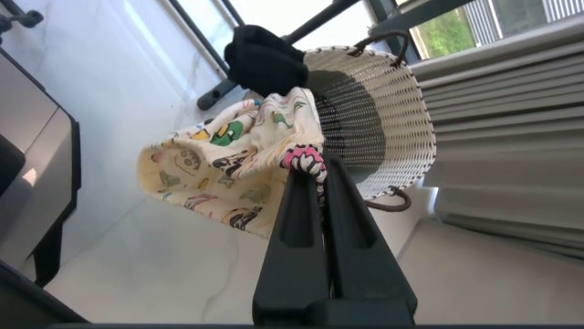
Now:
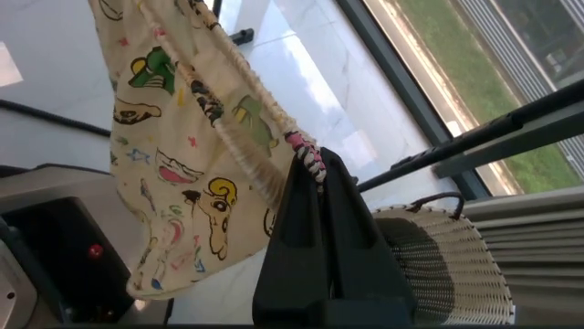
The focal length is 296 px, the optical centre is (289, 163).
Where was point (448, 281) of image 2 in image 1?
[380, 137]
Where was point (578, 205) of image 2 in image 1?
[502, 56]
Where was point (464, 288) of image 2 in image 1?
[394, 141]
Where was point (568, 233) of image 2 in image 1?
[486, 86]
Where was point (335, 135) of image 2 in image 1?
out of view
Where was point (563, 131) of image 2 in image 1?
out of view
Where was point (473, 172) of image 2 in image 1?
[409, 33]
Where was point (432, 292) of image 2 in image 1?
[364, 149]
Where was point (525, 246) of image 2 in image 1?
[447, 103]
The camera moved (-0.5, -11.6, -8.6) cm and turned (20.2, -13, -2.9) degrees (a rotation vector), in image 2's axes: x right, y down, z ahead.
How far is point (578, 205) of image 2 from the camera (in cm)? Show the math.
Same point in image 1: (502, 56)
Lens distortion: too large to triangulate
Depth ≈ 87.0 cm
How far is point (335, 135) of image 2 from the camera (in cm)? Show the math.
Same point in image 1: out of view, so can't triangulate
Depth ≈ 119.7 cm
